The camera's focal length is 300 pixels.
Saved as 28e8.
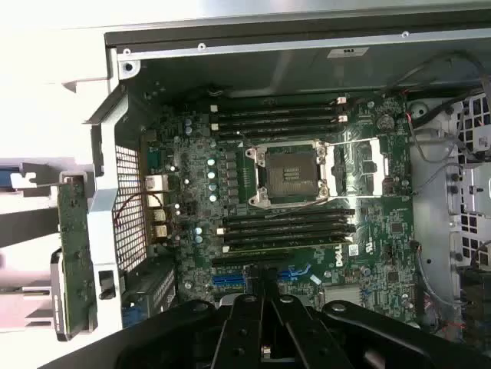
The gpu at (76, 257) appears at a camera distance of 30.8 centimeters.
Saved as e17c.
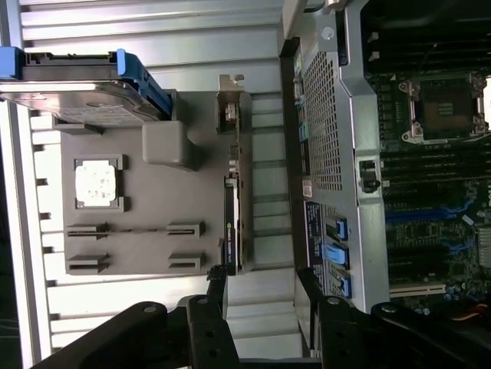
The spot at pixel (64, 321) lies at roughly 35.9 centimeters from the camera.
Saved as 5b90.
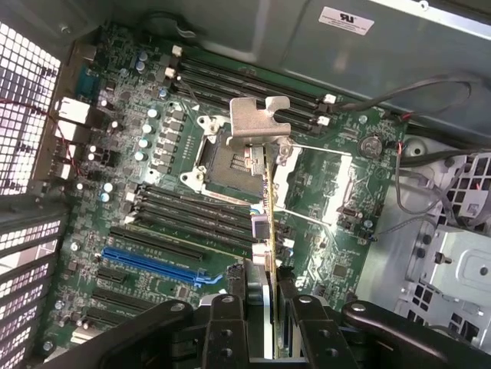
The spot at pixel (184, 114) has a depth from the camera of 28.0 centimeters.
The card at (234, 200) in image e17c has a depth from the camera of 27.4 centimeters.
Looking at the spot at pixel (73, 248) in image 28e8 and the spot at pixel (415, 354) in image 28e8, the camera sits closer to the spot at pixel (415, 354) in image 28e8.
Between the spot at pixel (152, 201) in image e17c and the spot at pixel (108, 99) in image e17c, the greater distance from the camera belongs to the spot at pixel (152, 201) in image e17c.
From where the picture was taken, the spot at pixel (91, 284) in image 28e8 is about 33.7 centimeters away.
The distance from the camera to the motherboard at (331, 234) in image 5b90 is 29.1 centimeters.
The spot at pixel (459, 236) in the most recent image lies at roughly 21.3 centimeters from the camera.
